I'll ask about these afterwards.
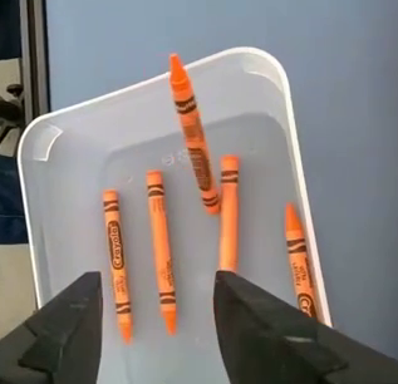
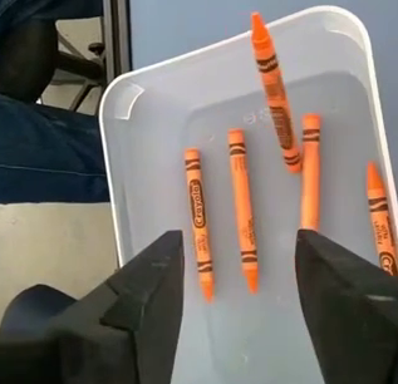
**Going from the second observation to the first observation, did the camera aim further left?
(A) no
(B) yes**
(A)

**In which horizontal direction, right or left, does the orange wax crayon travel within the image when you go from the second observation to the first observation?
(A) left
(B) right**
(A)

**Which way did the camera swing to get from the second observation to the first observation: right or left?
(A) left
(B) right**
(B)

